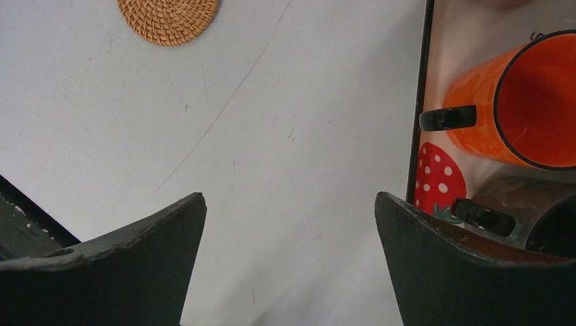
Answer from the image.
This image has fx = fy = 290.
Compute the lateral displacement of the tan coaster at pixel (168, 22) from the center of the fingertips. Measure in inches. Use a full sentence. Measured sideways from the fingers, the position of the tan coaster at pixel (168, 22) is 4.5 in to the left.
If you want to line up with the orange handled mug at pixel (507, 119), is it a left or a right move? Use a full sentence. For alignment with the orange handled mug at pixel (507, 119), the direction of travel is right.
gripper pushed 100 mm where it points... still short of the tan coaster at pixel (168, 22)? Yes
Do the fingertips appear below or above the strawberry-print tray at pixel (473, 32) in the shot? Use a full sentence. The fingertips appear below the strawberry-print tray at pixel (473, 32) in the shot.
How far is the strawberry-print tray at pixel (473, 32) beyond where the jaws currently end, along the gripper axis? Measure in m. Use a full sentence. Measured along the approach axis, the fingertips are short of the strawberry-print tray at pixel (473, 32) by 0.174 m.
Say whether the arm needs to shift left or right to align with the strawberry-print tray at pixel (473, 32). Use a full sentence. To grasp the strawberry-print tray at pixel (473, 32), the jaws have to slide right.
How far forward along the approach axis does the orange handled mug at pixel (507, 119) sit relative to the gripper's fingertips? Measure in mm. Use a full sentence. The remaining forward travel before the fingers are even with the orange handled mug at pixel (507, 119) is 114 mm.
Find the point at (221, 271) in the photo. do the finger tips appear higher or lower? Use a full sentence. The finger tips are higher in the photo.
